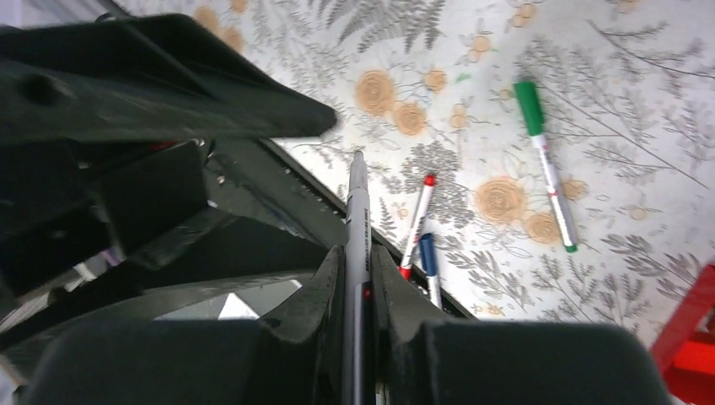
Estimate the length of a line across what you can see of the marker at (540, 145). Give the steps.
True span ≈ 14.0 cm
Edge pixels: (523, 81), (570, 252)
Span in pixels = √((570 − 523)² + (252 − 81)²) = 177 px
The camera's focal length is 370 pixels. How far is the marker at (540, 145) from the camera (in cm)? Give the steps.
Depth = focal length × true span / span in pixels = 370 × 14.0 / 177 = 29.3 cm
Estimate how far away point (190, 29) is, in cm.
13.8
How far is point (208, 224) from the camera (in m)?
0.175
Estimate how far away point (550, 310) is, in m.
0.324
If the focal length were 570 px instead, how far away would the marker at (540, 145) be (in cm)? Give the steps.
Depth = focal length × true span / span in pixels = 570 × 14.0 / 177 = 45.1 cm
